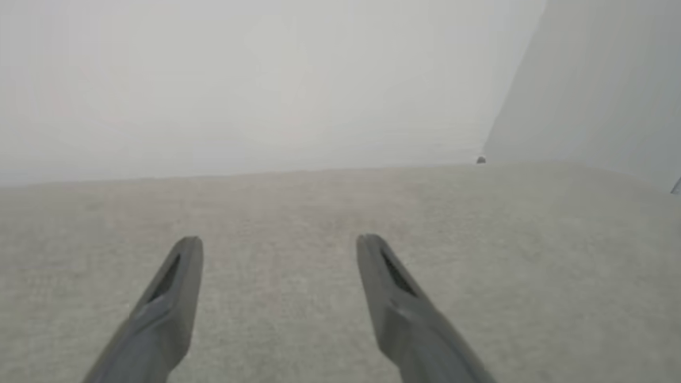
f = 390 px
<question>Tell me which of point (84,197) and point (59,14) is more distant from the lens.</question>
<answer>Point (59,14).</answer>
<question>From this vantage point, how far off is point (341,358)?</question>
<answer>Around 19.2 centimeters.</answer>
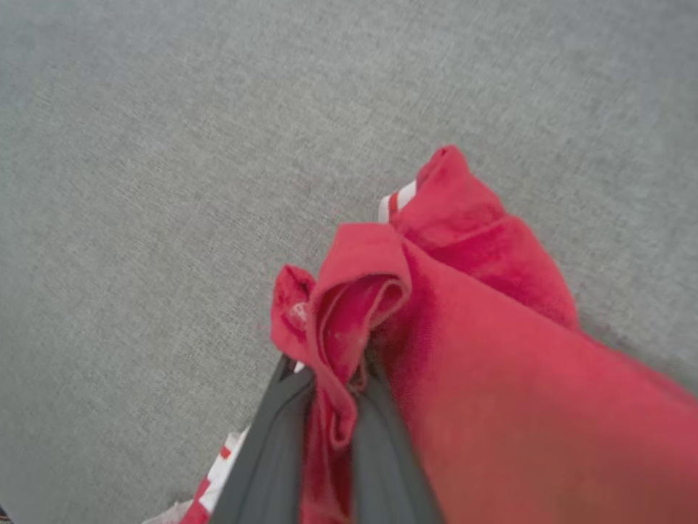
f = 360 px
<question>From this vantage point, how far off is point (245,70)?</question>
<answer>Around 15.9 centimeters.</answer>
